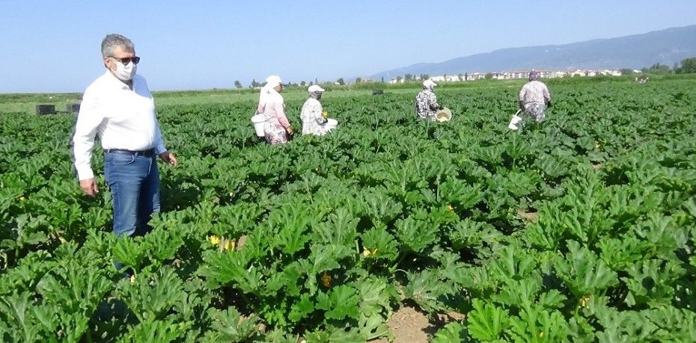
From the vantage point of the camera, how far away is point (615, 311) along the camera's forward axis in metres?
2.62

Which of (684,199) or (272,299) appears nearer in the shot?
(272,299)

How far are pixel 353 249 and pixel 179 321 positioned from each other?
70.5 inches

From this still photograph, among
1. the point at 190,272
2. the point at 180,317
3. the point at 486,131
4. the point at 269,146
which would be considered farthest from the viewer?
the point at 486,131

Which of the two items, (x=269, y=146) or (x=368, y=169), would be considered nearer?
(x=368, y=169)

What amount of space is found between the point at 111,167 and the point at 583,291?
3835 mm

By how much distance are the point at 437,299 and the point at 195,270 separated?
1.96 m

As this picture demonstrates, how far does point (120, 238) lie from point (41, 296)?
2.03 feet

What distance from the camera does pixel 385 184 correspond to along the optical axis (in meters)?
5.81

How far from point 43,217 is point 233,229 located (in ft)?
6.65

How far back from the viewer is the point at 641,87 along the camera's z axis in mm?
46969

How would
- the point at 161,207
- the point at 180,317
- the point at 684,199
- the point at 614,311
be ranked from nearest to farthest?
1. the point at 614,311
2. the point at 180,317
3. the point at 684,199
4. the point at 161,207

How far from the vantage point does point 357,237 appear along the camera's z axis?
16.1ft

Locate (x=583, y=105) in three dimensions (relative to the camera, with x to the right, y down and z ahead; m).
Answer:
(9.80, -2.74, 20.73)

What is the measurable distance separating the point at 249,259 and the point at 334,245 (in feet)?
2.07

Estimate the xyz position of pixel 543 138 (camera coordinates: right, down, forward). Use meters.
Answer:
(3.50, -0.59, 8.91)

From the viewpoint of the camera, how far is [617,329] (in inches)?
97.6

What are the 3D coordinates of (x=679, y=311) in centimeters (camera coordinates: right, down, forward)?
(171, 72, 257)

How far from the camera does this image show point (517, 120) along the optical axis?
461 inches

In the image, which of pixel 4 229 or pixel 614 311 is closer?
pixel 614 311

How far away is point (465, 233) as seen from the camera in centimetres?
468

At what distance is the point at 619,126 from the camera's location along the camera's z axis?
12195 millimetres

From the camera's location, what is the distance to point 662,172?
216 inches
